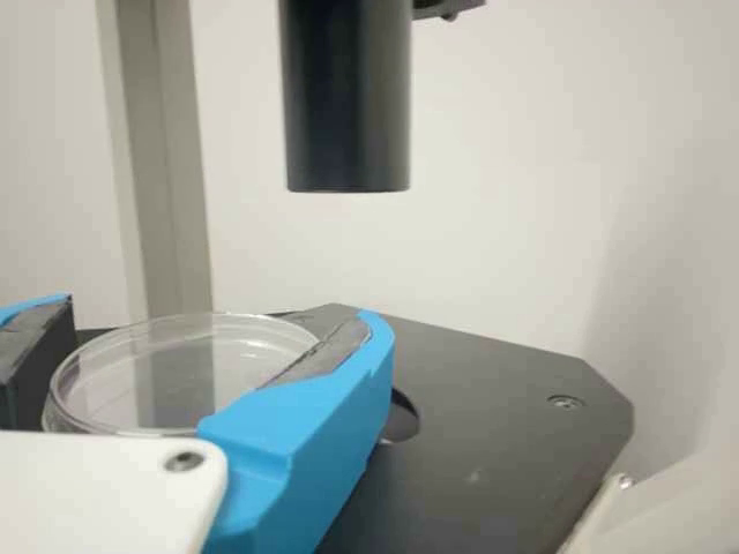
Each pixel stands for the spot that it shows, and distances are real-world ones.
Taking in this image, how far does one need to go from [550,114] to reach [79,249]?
879 millimetres

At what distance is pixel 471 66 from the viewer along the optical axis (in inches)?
19.55

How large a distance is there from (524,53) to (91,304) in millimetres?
901

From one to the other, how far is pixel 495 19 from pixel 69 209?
2.707ft

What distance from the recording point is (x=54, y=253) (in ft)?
3.163

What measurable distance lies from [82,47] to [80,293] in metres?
0.451

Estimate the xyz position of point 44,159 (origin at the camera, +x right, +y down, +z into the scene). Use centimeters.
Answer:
(-58.2, -20.7, 90.9)

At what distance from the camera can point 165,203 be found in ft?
0.865

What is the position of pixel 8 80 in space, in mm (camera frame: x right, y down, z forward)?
(-613, -332, 861)

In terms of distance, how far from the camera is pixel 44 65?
861 mm

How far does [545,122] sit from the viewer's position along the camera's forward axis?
47.8 centimetres

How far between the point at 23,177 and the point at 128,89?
0.851 meters

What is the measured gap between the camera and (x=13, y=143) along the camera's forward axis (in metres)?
0.894

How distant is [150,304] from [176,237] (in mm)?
38

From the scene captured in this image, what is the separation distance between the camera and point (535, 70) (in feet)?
1.559

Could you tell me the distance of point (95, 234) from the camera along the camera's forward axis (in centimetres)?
95.7

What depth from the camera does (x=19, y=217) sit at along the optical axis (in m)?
0.937

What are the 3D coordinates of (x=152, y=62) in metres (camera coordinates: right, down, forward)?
(-0.105, -0.103, 0.245)
